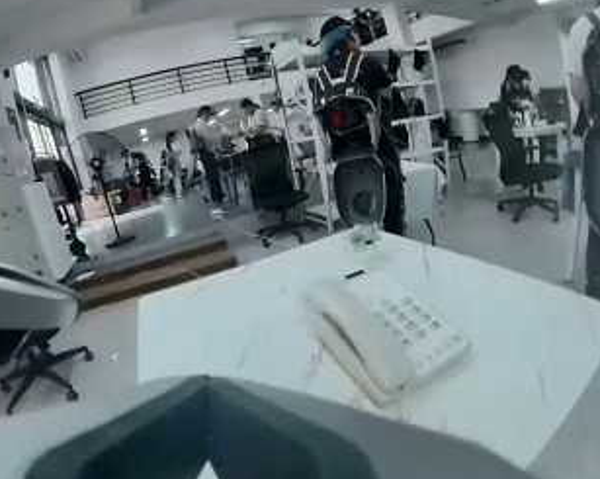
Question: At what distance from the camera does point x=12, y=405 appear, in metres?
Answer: 0.971 metres.

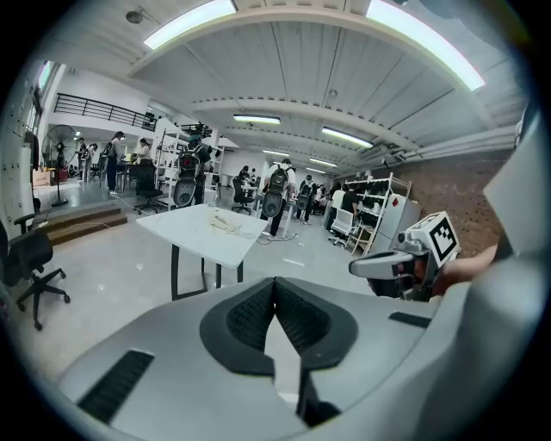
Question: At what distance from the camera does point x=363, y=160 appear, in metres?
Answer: 3.716 metres.

